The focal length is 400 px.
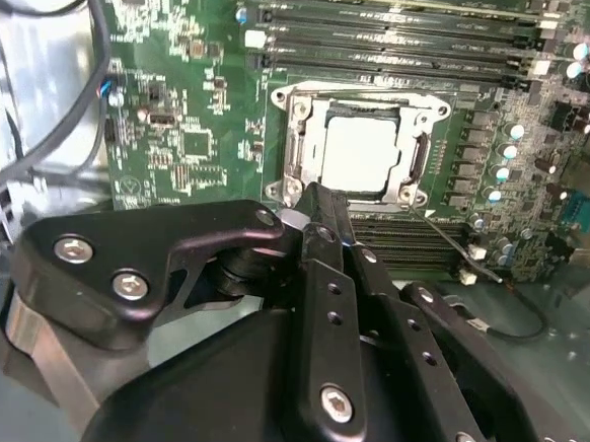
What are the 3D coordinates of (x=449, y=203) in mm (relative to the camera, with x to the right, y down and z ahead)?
(98, -11, 255)

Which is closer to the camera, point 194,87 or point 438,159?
point 194,87

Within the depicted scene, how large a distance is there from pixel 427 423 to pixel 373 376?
16 millimetres

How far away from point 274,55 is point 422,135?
0.097 metres

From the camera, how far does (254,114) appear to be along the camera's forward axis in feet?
0.745

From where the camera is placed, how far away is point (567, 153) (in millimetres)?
252

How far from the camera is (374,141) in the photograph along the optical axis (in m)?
0.231

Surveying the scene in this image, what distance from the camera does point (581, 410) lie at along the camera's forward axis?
199 millimetres

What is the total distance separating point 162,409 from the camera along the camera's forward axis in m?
0.058

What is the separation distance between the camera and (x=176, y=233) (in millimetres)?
91

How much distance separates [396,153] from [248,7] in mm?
112

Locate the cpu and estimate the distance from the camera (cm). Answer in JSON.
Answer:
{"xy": [360, 152], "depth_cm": 23.3}

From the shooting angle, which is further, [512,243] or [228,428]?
[512,243]

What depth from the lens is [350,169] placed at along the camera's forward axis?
23.8 cm

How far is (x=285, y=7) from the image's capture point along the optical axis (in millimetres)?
200

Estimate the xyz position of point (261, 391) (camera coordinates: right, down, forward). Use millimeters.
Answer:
(-6, 30, 69)

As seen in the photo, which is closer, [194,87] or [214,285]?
[214,285]

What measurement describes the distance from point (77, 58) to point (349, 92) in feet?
0.492
